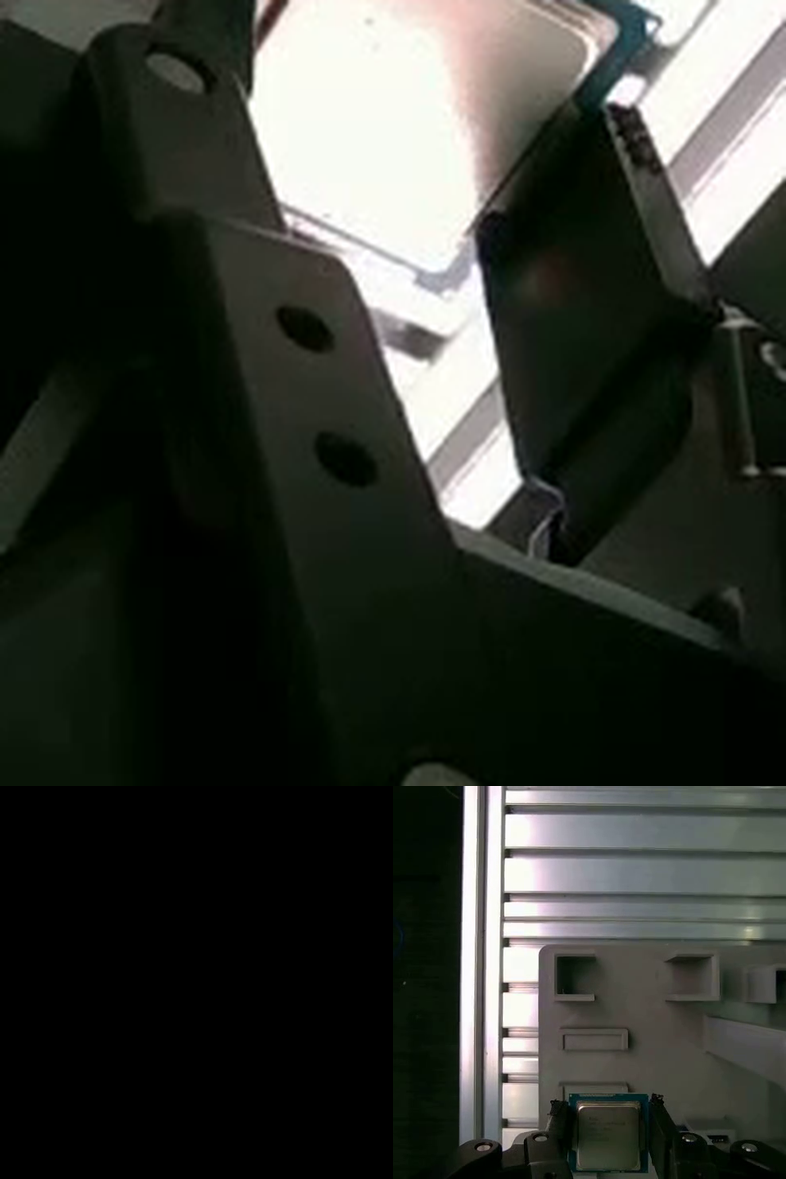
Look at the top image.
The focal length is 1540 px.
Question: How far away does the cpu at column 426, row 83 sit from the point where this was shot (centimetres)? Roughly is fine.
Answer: It's about 15 centimetres away.

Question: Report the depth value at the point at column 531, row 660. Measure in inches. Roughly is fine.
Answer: Looks like 3 inches.

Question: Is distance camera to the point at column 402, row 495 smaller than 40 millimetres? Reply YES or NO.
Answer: NO

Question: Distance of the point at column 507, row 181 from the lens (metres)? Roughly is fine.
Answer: 0.15 metres.

